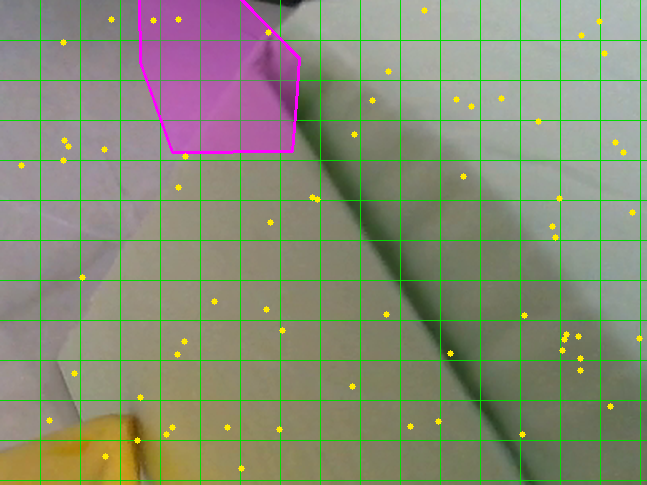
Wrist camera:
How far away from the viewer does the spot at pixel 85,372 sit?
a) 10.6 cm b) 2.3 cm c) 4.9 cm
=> a) 10.6 cm
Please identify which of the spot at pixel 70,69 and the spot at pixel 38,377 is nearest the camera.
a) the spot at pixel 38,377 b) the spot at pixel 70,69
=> a) the spot at pixel 38,377
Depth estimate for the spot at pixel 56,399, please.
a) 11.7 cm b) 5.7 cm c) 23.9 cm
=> a) 11.7 cm
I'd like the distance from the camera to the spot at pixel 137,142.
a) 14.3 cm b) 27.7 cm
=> a) 14.3 cm
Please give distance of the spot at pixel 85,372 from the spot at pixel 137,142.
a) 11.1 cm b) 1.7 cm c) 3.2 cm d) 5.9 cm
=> d) 5.9 cm
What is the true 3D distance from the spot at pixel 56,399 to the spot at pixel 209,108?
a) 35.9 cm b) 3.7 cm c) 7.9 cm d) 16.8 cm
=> c) 7.9 cm
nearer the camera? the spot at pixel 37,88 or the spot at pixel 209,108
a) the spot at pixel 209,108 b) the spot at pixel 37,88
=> b) the spot at pixel 37,88
